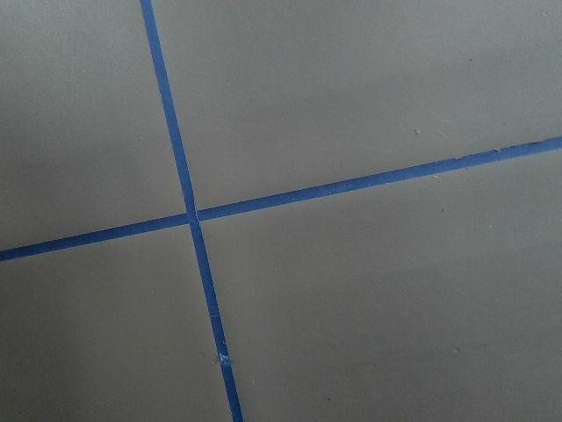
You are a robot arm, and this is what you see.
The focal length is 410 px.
The surface at (76, 95) — depth?
[A] 9.1 in [B] 5.6 in [C] 15.0 in
[C]
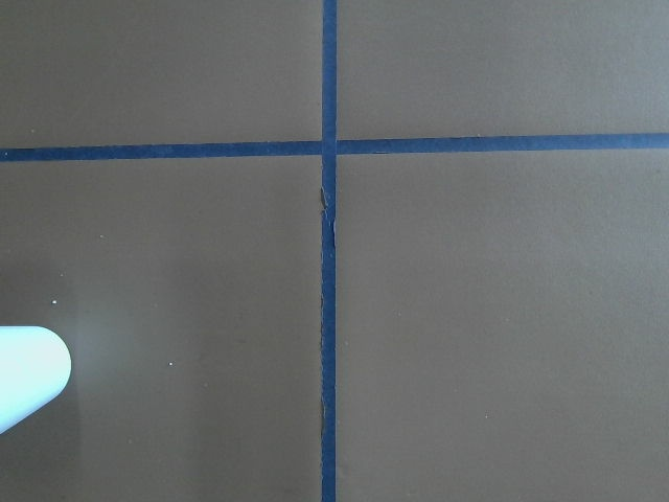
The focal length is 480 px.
The surface at (617, 429) — depth?
[A] 12.9 in [B] 6.5 in [C] 3.3 in [D] 25.4 in
[A]
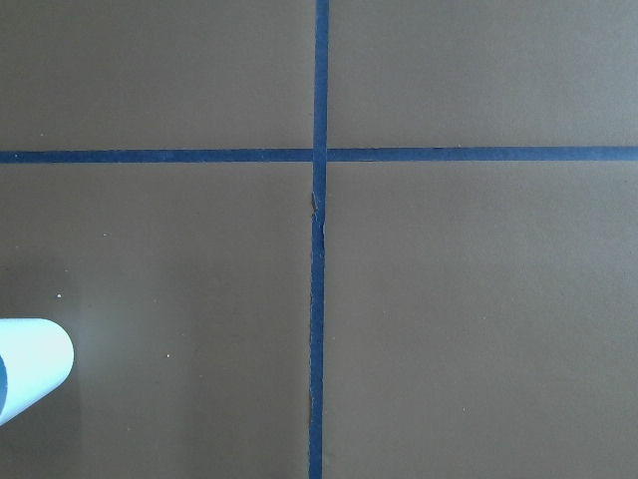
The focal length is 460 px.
The surface at (575, 350) — depth?
[A] 27.5 in [B] 13.2 in [C] 6.3 in
[B]
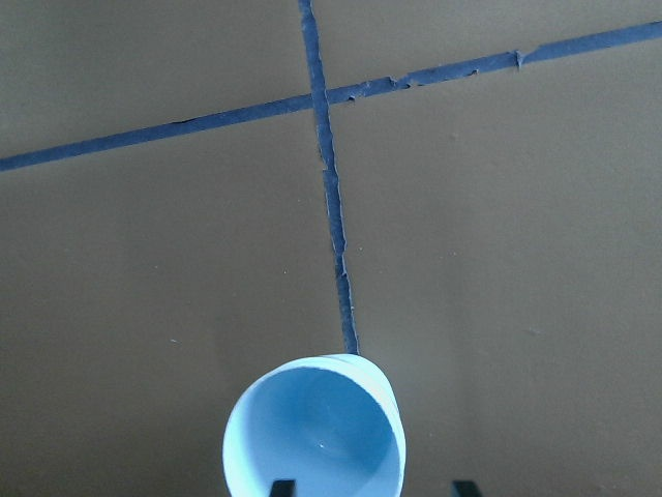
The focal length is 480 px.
The surface at (273, 76) — depth?
[A] 18.1 in [B] 12.6 in
[B]
